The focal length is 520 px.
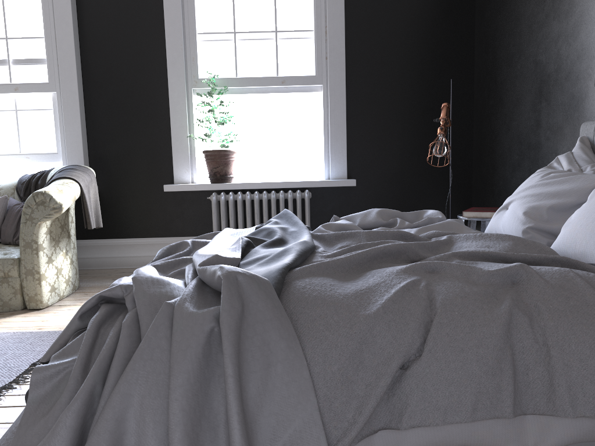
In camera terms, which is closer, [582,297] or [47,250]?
[582,297]

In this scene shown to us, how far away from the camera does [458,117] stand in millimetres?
5560

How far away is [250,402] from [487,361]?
2.31 ft

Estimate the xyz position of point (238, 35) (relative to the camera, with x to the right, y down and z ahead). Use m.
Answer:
(-0.61, -2.05, 5.34)

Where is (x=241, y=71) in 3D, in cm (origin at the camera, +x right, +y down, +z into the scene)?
(-59, -169, 538)

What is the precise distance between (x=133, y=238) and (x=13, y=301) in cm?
176

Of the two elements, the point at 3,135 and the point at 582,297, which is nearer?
the point at 582,297

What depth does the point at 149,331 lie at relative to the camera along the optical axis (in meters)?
1.49

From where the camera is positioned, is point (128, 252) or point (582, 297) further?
point (128, 252)

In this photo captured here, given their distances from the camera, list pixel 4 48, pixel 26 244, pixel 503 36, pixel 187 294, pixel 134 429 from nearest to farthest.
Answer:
pixel 134 429 < pixel 187 294 < pixel 26 244 < pixel 503 36 < pixel 4 48

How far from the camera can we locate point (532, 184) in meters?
2.82

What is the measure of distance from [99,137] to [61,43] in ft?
3.27

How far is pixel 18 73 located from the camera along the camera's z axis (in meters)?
5.35

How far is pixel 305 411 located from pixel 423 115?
466 cm

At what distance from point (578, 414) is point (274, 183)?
4.13 m

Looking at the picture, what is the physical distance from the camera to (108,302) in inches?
70.4

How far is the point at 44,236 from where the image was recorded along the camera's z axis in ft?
13.4

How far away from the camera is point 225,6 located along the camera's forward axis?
530 cm

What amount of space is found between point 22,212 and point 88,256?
1.75m

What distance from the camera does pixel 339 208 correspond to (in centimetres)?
567

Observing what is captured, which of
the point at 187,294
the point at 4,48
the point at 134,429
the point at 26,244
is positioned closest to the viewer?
the point at 134,429

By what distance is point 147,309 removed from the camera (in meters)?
1.58

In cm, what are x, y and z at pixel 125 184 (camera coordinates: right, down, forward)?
(-187, -53, 560)
